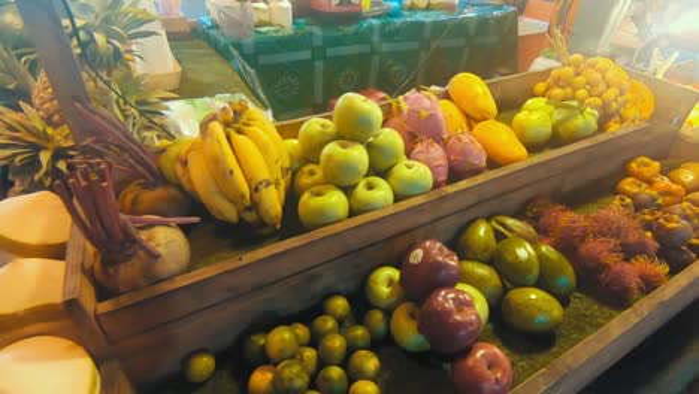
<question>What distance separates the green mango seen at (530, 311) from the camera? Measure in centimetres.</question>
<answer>67.2cm</answer>
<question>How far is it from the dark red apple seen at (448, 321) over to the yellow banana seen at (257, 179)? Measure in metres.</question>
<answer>0.300m</answer>
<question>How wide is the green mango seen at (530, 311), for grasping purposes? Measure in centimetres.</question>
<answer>6.1cm</answer>
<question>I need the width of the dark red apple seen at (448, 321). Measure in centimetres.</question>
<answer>8.1cm</answer>
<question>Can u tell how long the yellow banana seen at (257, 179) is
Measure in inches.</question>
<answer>5.6in</answer>
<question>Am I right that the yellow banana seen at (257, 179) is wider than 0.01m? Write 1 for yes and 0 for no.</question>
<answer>1</answer>
